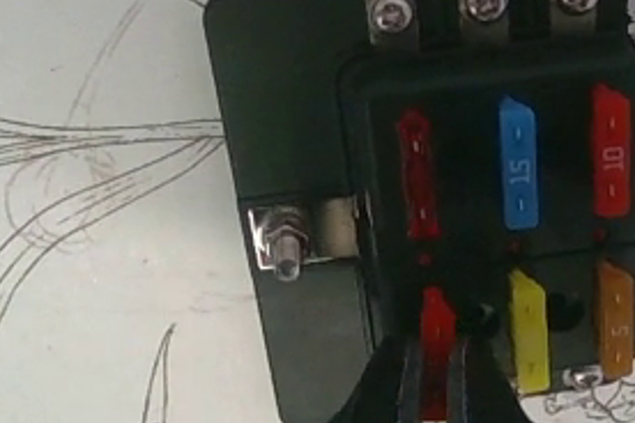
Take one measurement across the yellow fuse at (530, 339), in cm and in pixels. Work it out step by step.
Actual size ~ 2.0 cm
Endpoints: (530, 279), (530, 394)
Size in the image = 394 - 279 = 115 px
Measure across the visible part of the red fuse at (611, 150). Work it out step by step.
Actual size ~ 2.0 cm
Endpoints: (611, 90), (611, 217)
Size in the image = 217 - 90 = 127 px
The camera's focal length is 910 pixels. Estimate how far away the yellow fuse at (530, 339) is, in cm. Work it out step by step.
Distance = focal length * actual size / size in the image = 910 * 2.0 / 115 = 15.8 cm
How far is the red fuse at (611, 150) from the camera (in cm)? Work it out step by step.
Distance = focal length * actual size / size in the image = 910 * 2.0 / 127 = 14.3 cm
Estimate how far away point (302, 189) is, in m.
0.158
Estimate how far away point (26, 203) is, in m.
0.157
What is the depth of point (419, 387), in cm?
11.9
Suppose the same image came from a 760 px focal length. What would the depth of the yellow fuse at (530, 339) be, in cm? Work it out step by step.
Distance = focal length * actual size / size in the image = 760 * 2.0 / 115 = 13.2 cm
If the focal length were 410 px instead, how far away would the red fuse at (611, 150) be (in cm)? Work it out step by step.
Distance = focal length * actual size / size in the image = 410 * 2.0 / 127 = 6.5 cm
